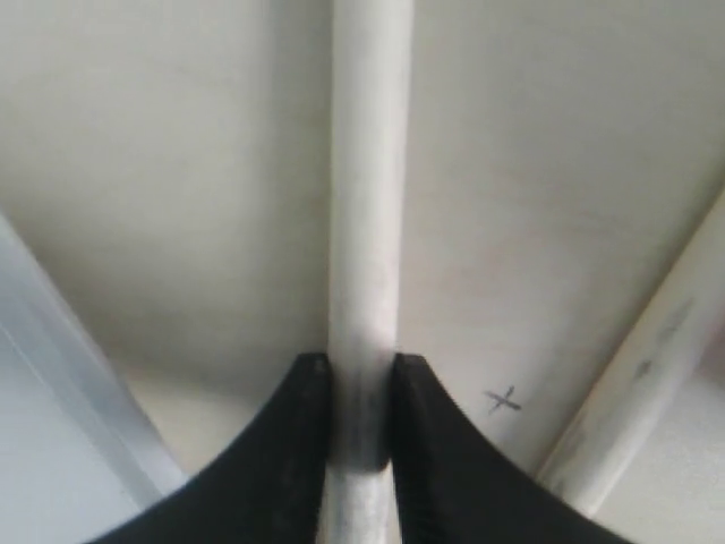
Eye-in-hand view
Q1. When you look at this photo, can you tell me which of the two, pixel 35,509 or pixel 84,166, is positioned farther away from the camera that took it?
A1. My answer is pixel 35,509.

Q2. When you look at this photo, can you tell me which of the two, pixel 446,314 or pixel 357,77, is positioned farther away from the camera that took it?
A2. My answer is pixel 446,314.

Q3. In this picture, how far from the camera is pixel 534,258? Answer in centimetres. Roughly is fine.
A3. Looks like 12 cm.

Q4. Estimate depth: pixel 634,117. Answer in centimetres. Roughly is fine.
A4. About 11 cm.

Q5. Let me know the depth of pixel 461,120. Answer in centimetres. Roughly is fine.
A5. 11 cm or so.

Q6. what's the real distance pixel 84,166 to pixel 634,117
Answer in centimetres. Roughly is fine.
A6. It comes to 11 cm.

